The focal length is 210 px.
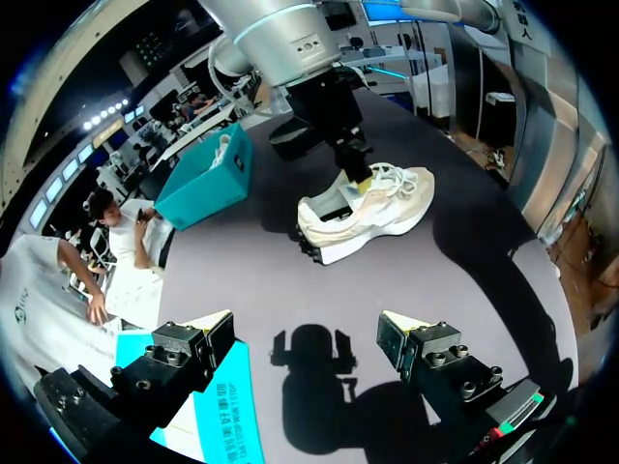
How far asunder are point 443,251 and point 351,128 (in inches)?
10.31

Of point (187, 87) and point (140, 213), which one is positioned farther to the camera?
point (187, 87)

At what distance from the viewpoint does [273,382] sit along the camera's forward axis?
0.908 feet

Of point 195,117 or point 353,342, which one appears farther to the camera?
point 195,117

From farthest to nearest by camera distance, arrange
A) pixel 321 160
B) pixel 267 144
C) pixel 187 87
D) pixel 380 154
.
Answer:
pixel 187 87 → pixel 267 144 → pixel 321 160 → pixel 380 154

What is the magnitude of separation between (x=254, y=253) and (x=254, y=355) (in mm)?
223

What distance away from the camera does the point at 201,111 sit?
278.2 centimetres

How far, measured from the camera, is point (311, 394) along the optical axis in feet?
0.816

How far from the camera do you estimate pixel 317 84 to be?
0.173 m

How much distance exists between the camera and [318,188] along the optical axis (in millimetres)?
505

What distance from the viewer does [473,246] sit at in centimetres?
28.5

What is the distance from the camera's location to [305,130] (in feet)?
0.672

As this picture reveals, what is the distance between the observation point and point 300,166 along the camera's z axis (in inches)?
23.15

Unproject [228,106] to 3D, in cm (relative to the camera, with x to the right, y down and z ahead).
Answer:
(-101.1, -167.3, 210.5)

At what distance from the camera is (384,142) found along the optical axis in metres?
0.531

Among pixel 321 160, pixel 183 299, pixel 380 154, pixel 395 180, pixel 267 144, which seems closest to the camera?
pixel 395 180

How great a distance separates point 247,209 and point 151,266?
1.143m

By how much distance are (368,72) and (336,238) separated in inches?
218.89

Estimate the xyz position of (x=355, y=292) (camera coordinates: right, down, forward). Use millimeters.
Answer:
(80, 93, 328)

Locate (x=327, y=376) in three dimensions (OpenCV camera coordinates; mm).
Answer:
(31, 215, 261)

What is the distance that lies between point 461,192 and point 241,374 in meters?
0.565

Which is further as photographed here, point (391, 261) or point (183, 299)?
point (183, 299)

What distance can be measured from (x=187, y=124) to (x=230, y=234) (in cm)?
352.3
